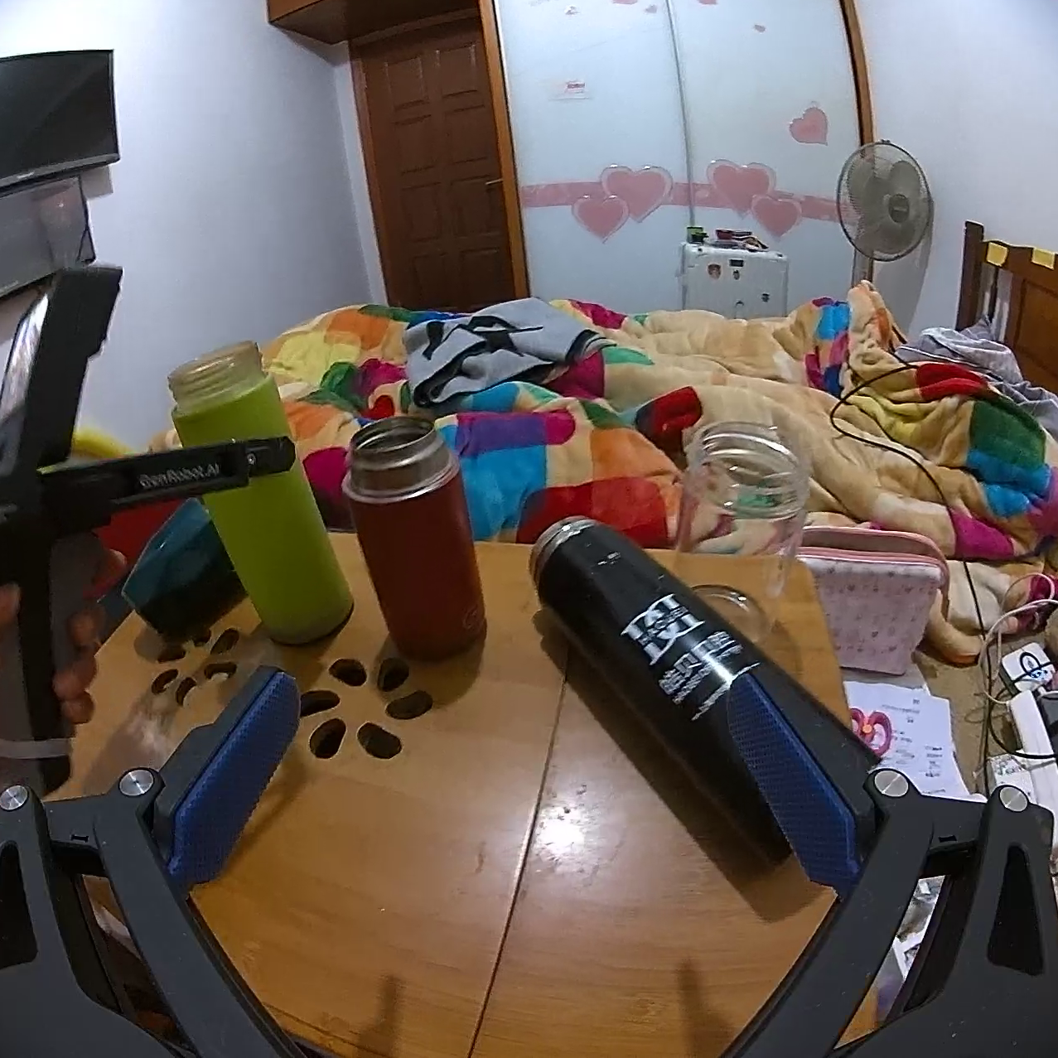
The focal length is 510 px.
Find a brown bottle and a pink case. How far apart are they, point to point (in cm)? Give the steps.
Brown bottle: at (403, 480), depth ≈ 22.7 cm
Pink case: at (876, 581), depth ≈ 37.6 cm
Offset across the image ≈ 38.8 cm
Depth offset = 37.6 - 22.7 = 14.9 cm
Straight-line distance = sqrt(offset across the image^2 + depth offset^2) = sqrt(38.8^2 + 14.9^2) = 41.6 cm
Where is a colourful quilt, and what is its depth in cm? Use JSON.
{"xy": [918, 446], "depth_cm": 53.3}
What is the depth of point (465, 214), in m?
2.361
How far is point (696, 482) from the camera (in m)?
0.239
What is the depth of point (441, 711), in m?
0.256
